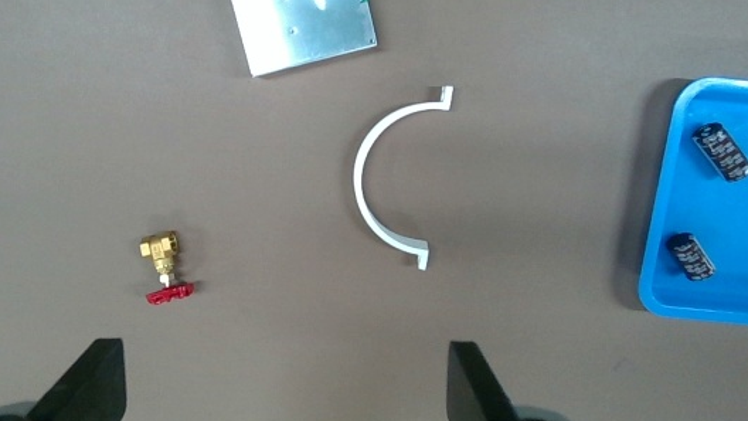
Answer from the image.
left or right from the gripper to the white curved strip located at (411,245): right
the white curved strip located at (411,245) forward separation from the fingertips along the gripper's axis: 16.9 in
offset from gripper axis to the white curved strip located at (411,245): right 4.3 in; down 2.6 in
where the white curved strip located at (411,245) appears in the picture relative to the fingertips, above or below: above
